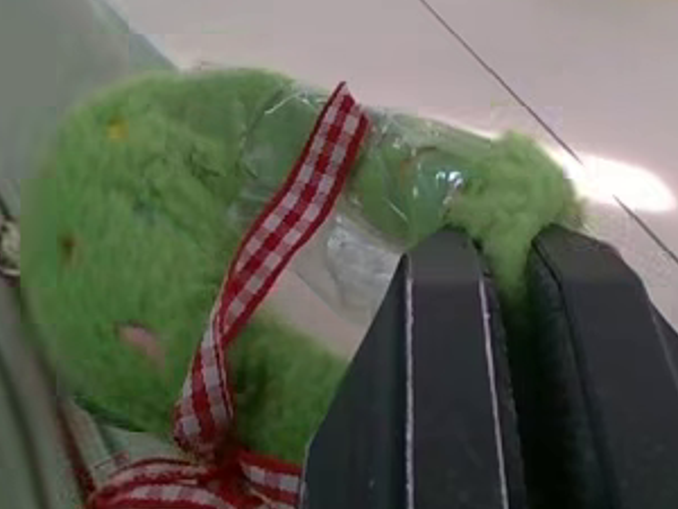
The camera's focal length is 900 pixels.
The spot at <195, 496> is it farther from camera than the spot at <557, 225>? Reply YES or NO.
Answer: YES
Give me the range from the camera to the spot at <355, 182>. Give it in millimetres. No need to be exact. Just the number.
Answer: 114
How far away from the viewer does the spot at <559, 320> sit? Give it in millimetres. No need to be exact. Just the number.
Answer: 73
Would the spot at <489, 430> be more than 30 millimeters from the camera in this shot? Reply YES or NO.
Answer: YES
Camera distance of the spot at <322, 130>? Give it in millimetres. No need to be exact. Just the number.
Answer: 116
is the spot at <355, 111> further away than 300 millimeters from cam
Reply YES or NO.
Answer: NO
